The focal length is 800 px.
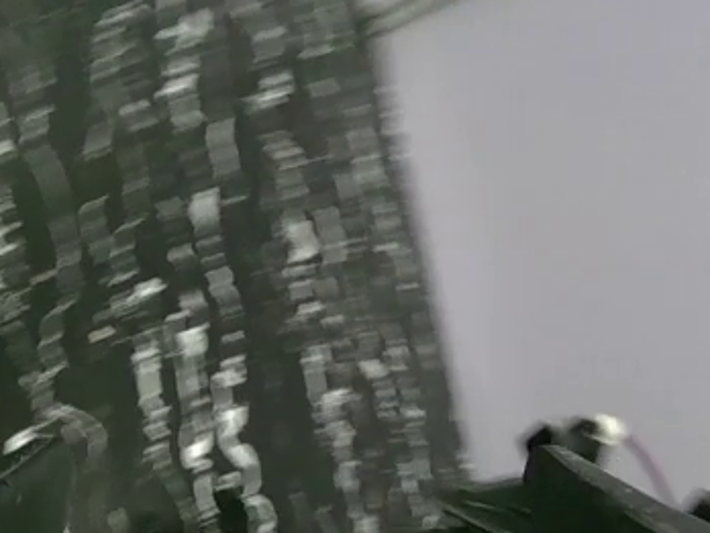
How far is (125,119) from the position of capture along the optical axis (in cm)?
54.1

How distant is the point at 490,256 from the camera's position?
37.12 inches

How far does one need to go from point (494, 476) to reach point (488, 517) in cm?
46.8

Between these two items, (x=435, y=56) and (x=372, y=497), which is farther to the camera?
(x=435, y=56)

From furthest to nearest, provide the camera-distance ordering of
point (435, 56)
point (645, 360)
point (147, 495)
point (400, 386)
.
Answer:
1. point (435, 56)
2. point (645, 360)
3. point (400, 386)
4. point (147, 495)

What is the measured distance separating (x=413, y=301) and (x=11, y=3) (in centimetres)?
49.7

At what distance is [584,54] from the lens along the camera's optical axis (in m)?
0.91

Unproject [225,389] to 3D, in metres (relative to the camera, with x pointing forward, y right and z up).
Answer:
(0.546, -0.090, -0.085)

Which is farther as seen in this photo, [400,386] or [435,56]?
[435,56]

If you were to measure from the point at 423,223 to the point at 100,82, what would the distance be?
0.48 metres

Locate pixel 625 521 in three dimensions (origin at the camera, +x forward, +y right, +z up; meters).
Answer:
(0.104, 0.036, -0.034)

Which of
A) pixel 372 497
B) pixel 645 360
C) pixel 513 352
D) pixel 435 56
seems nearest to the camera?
pixel 372 497

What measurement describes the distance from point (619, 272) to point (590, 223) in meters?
0.06

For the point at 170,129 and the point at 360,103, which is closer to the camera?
the point at 170,129

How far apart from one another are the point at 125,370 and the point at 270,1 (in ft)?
1.43

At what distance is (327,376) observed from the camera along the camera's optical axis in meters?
0.66

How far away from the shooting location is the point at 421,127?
1002mm

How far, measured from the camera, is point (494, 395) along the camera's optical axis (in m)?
0.92

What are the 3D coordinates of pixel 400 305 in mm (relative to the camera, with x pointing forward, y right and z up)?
(825, 47, -41)

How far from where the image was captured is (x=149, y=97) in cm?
57.1

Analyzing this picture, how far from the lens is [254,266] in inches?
24.38

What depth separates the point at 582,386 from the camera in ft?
2.88

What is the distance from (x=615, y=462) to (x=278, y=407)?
439 millimetres
